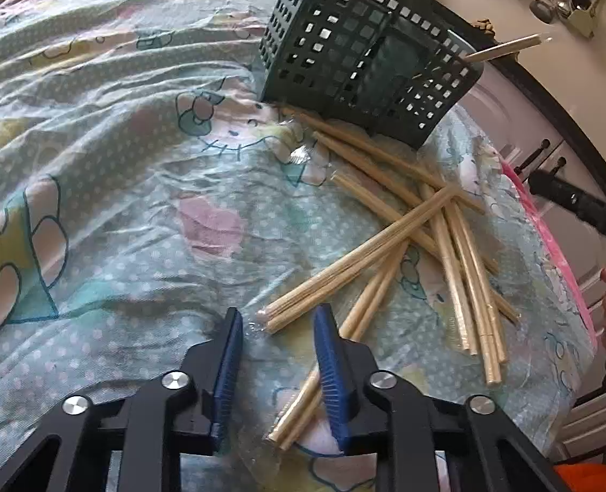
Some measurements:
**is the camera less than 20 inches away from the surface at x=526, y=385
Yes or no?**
yes

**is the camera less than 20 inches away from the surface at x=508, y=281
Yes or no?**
yes

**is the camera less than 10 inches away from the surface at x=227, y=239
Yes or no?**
yes

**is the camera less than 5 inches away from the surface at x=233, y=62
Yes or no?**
no

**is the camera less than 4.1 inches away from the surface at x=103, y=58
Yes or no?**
no

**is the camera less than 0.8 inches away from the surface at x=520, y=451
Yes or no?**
no

